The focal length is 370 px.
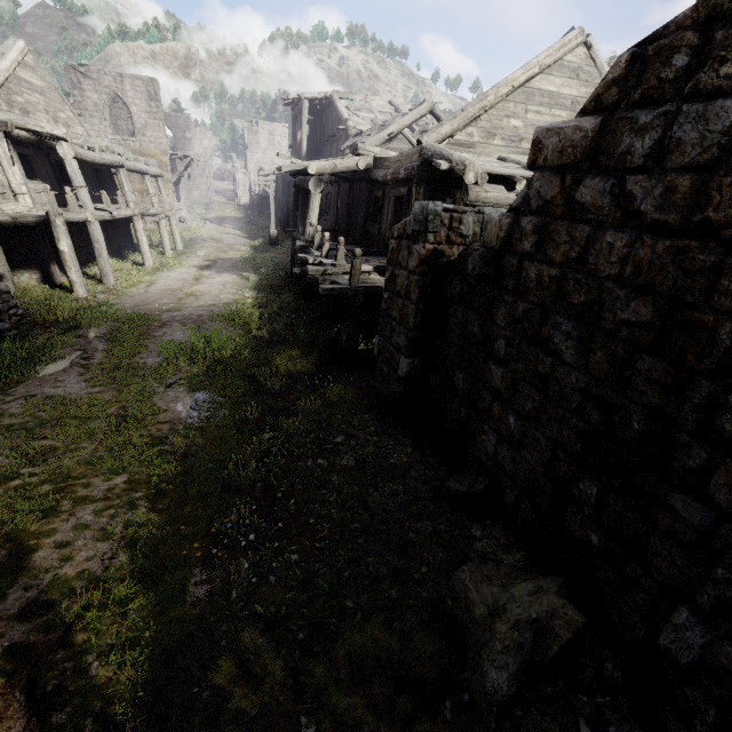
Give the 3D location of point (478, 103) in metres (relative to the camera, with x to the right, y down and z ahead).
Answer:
(2.98, -6.95, 9.69)

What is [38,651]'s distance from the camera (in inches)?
113

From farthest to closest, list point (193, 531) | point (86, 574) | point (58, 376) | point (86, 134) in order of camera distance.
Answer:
point (86, 134) → point (58, 376) → point (193, 531) → point (86, 574)

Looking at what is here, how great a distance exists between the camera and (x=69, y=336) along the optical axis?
29.0 ft

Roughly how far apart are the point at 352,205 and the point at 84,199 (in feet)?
34.0

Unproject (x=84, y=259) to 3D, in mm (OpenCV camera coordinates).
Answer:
(-13240, -5022, 17188)

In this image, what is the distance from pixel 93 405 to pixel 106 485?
2.04 metres

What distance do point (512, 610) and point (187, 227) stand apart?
133 ft

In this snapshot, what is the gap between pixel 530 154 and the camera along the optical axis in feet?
12.1

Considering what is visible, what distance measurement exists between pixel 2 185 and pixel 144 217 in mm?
7118

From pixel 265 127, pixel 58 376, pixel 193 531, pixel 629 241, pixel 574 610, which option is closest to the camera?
pixel 629 241

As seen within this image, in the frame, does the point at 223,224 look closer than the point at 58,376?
No

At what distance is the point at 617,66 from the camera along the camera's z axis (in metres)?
2.91

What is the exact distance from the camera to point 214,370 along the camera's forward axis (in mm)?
7730

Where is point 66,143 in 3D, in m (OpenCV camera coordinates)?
(-10.93, -8.13, 13.38)

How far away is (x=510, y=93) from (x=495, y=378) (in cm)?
952

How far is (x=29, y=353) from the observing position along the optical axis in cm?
749

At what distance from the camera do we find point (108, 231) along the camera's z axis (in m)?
20.2

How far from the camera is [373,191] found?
13.4 meters

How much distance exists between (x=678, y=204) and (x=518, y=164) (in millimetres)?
8208

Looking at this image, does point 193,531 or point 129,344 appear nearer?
point 193,531

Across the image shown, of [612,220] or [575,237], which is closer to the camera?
[612,220]

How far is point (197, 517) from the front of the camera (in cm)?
424
